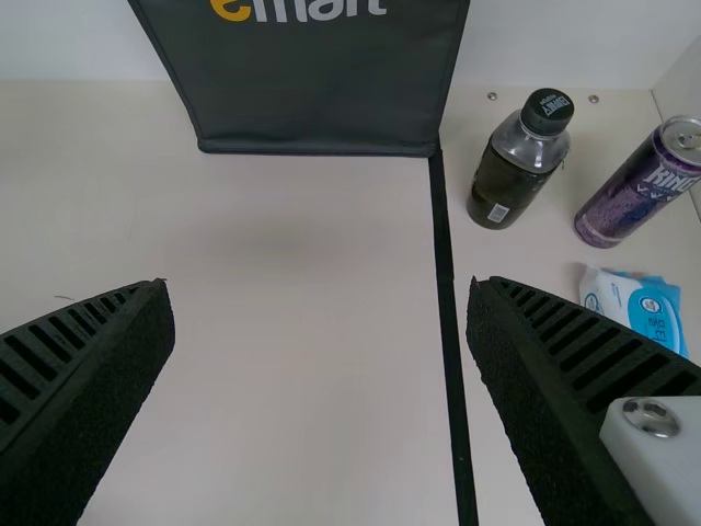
**Question:** Between the purple can at (663, 169) and the black strip at (439, 203), which is nearer the lens?
**Answer:** purple can

**Question:** Does the dark bottle at (529, 145) fit in 5 cm of space side to side?
**Answer:** No

**Question:** How far is the white-blue packet at (643, 304) from me, looking through this camera, in centimeters?
**Answer:** 40.4

**Question:** Find the distance between the dark bottle at (529, 145) and the camera. Use centimeters.
**Answer:** 38.7

